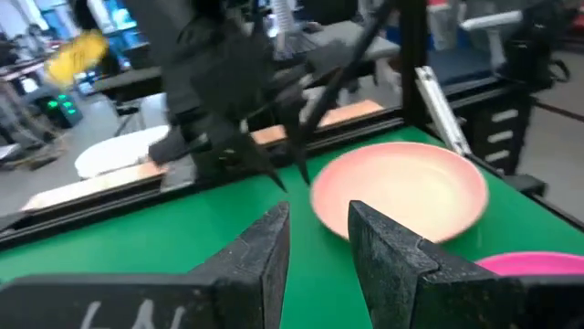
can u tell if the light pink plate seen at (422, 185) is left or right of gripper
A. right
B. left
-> A
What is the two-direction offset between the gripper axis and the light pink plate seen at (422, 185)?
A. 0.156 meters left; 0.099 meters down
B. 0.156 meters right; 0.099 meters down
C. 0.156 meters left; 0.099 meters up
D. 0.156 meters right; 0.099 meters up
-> B
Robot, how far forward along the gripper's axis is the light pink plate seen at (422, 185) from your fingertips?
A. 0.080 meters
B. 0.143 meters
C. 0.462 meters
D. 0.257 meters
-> D
